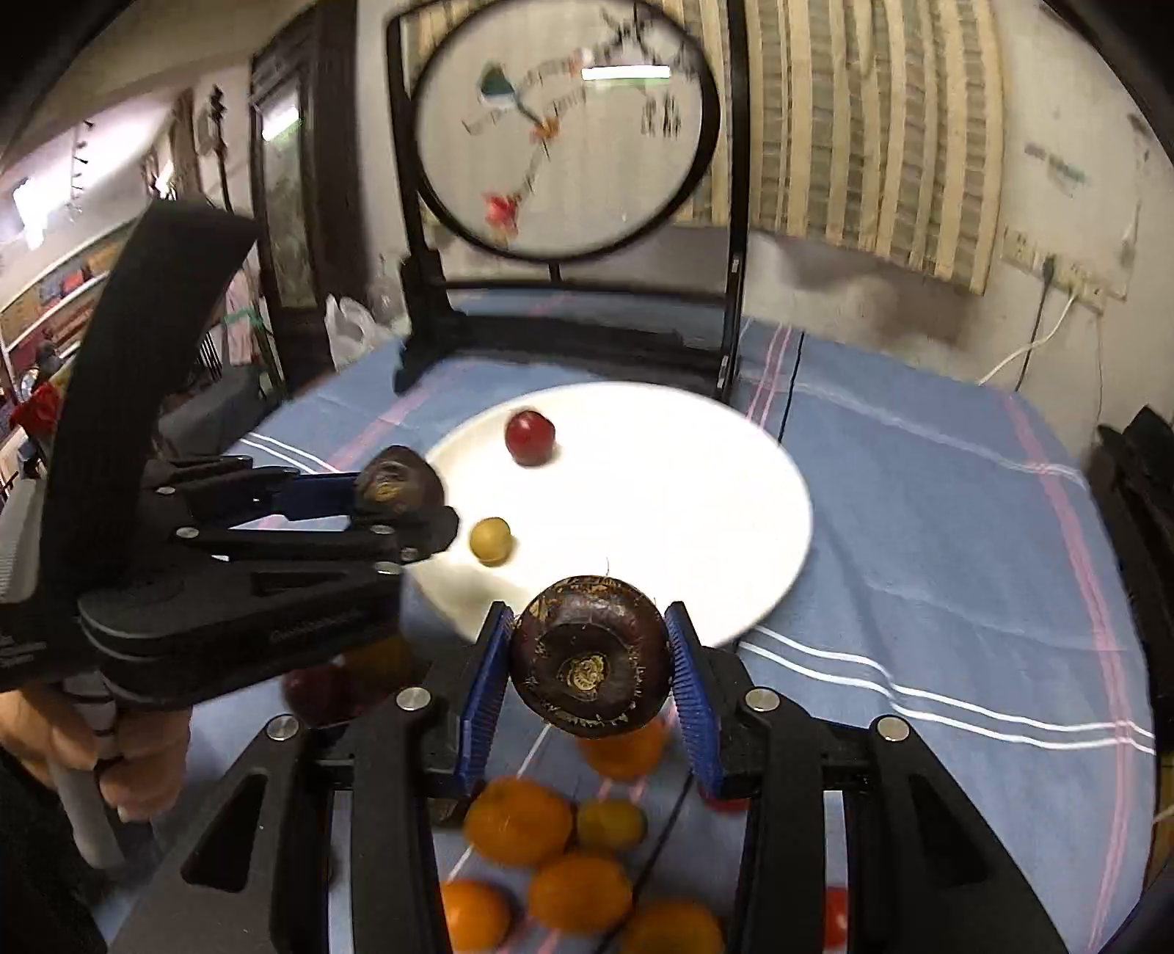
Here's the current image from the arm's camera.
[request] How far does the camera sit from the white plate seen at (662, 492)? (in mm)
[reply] About 316mm
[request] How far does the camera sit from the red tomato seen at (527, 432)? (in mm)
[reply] About 326mm
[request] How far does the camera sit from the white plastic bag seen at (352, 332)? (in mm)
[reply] About 1081mm
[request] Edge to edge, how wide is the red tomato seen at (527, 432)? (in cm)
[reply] About 3.8cm
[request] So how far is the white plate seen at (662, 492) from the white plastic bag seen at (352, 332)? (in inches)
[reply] About 45.1in
